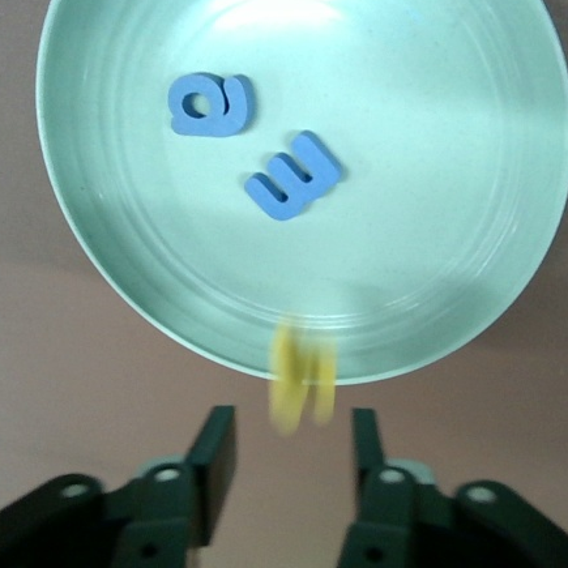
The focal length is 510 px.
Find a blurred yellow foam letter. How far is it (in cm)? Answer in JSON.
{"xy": [303, 380], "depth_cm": 23.1}
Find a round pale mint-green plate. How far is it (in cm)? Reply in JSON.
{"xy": [423, 203], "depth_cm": 20.4}
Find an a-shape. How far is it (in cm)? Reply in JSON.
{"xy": [213, 103], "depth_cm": 19.6}
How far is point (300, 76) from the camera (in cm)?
19.1
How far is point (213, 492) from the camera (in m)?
0.13
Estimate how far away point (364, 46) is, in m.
0.18
